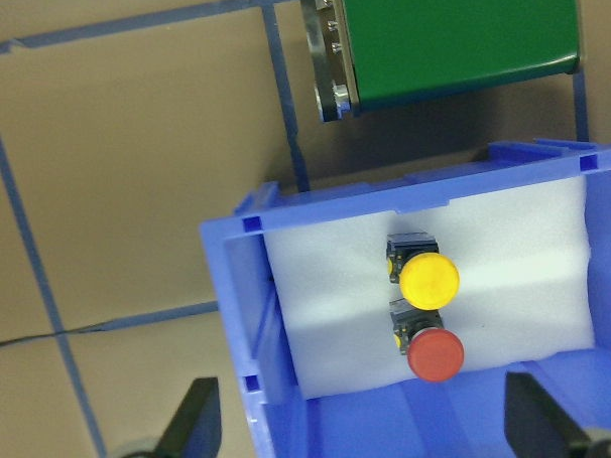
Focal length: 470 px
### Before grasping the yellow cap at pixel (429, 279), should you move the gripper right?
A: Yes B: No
A

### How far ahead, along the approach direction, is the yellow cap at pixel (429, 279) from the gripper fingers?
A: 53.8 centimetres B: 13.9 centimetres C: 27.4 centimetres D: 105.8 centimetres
B

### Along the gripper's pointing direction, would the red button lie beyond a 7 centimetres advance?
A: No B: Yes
B

